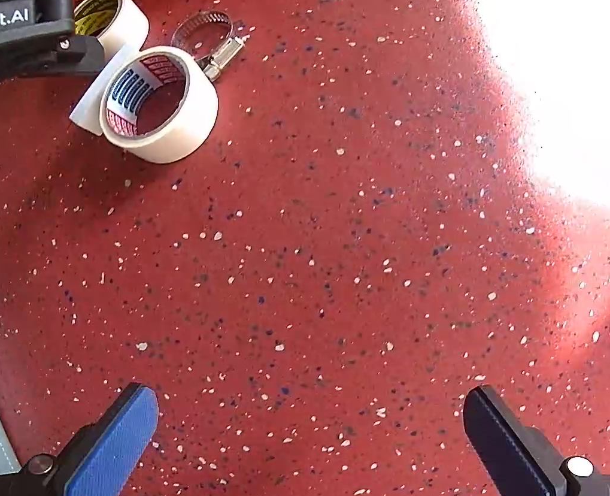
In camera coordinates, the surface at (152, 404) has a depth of 0.10 metres.
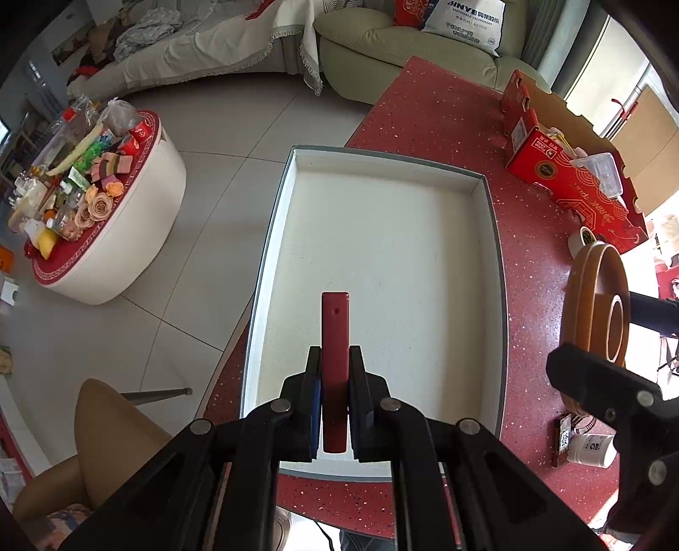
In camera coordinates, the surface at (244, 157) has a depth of 0.97 metres.
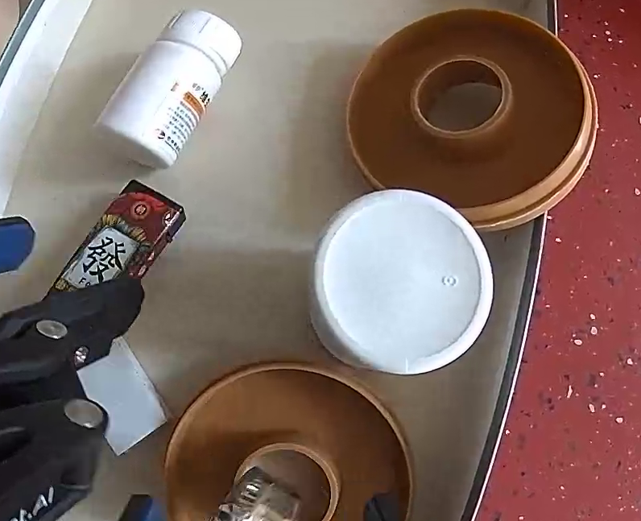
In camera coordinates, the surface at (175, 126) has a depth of 0.16 metres.
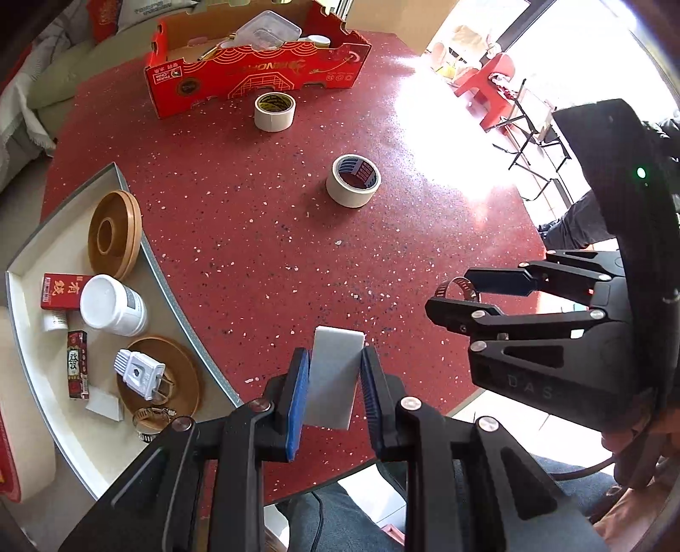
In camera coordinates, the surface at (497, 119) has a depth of 1.19 metres.
